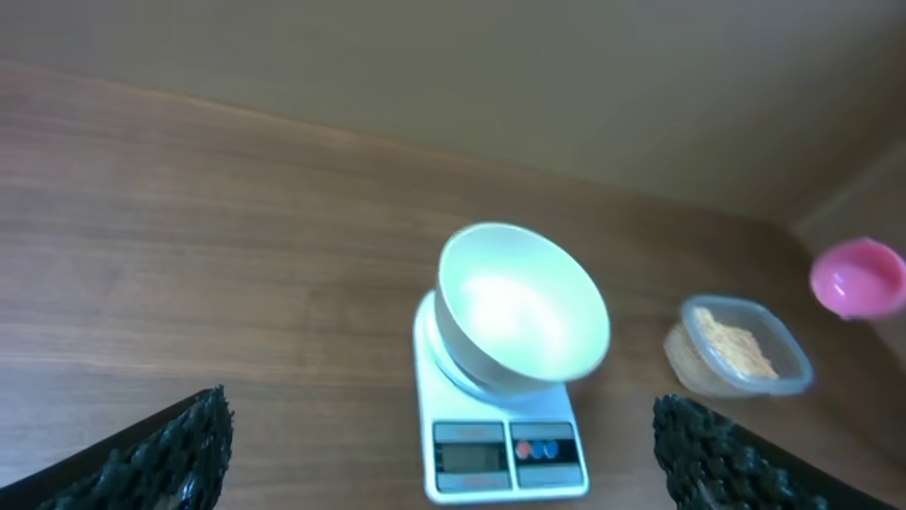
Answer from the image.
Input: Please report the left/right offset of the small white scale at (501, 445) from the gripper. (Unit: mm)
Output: Right: 42 millimeters
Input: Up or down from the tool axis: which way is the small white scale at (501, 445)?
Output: Down
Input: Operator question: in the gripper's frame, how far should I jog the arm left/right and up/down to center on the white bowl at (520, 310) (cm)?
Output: Right: 6.8 centimeters and down: 18.8 centimeters
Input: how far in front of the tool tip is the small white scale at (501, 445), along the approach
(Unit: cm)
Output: 21.4 centimeters
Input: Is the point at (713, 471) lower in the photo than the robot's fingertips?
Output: Yes
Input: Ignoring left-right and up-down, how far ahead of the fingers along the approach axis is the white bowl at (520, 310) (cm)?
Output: 33.2 centimeters
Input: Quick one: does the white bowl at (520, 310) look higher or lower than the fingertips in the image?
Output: Higher
